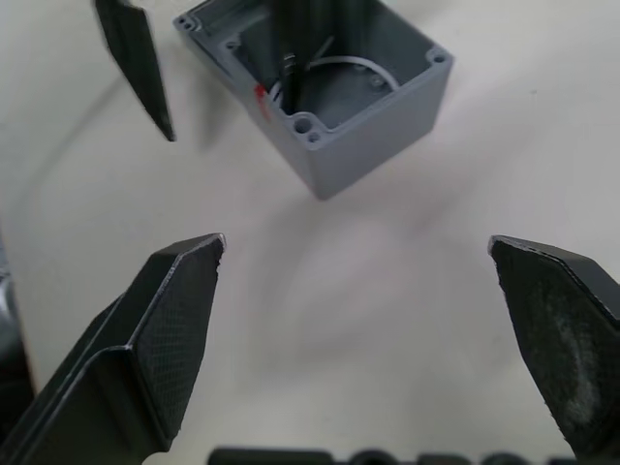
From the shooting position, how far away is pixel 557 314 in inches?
2.92

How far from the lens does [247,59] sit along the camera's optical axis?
7.01 inches

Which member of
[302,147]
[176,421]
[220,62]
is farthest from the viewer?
[220,62]

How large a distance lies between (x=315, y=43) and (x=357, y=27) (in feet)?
0.07

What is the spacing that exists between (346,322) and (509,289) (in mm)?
70

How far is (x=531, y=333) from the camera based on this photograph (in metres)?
0.08

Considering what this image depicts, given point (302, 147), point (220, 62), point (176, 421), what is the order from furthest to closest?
1. point (220, 62)
2. point (302, 147)
3. point (176, 421)

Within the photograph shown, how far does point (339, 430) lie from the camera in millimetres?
134

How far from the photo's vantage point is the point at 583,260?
0.247ft

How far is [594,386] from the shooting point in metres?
0.06

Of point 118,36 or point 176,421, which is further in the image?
point 118,36

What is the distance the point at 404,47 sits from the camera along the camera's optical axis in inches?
6.59

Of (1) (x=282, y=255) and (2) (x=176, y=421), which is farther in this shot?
(1) (x=282, y=255)

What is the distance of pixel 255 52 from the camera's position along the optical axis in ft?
0.59

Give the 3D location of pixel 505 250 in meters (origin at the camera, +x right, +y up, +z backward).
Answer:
(0.049, -0.005, -0.096)

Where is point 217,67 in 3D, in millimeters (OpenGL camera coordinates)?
(-51, 88, -202)

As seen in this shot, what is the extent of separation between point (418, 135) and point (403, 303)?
7.8 cm

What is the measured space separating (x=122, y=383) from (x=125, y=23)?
0.14 meters

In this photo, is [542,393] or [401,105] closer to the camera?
[542,393]

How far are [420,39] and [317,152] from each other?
6.9 centimetres

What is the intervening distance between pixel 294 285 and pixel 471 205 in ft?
0.27

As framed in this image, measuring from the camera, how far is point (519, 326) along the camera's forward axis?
0.09 metres

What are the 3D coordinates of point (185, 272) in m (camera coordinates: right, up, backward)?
(-0.026, -0.008, -0.077)
